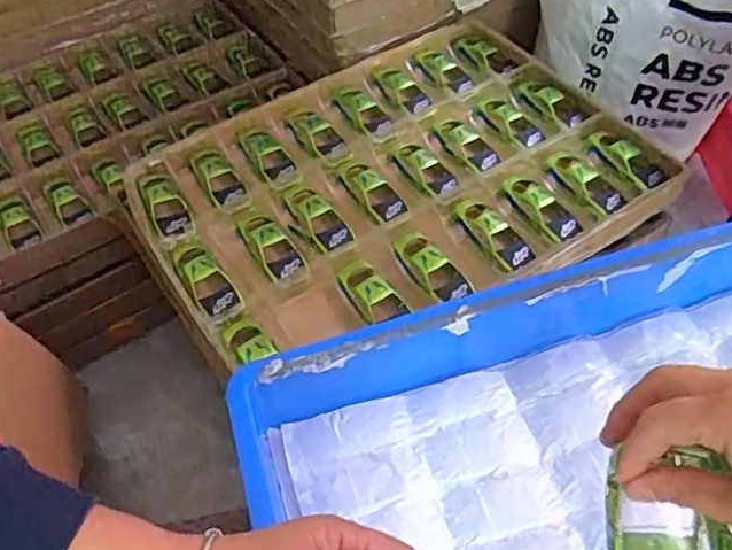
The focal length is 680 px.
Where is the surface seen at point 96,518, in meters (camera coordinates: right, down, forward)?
(-0.126, 0.114, 0.323)

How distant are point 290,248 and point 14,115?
0.64m

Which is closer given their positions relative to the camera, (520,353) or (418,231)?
(520,353)

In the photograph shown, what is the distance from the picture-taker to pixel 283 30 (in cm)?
122.8

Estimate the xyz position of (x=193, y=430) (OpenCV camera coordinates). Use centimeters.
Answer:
(-27.3, 24.4, 108.3)

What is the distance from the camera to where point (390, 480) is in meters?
0.47

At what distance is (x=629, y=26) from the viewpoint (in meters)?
1.03

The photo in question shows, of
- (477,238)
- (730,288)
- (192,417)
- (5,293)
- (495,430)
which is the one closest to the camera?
(495,430)

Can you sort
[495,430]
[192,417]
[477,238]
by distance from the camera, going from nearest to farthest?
[495,430]
[477,238]
[192,417]

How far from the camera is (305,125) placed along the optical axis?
0.98 metres

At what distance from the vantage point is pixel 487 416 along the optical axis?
19.88 inches

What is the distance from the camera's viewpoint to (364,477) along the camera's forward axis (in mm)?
480

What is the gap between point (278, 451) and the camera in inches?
20.07

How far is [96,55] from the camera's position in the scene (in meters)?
1.25

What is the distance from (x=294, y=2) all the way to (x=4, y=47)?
0.56m

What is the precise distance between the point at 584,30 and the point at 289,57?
1.710 ft

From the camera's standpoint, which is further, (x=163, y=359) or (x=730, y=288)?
(x=163, y=359)

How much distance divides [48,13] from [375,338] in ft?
3.57

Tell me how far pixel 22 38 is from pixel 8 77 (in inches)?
2.99

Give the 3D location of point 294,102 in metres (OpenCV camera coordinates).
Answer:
(-0.108, -0.258, 1.019)

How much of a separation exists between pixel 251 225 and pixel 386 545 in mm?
605

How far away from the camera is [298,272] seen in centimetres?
83.0
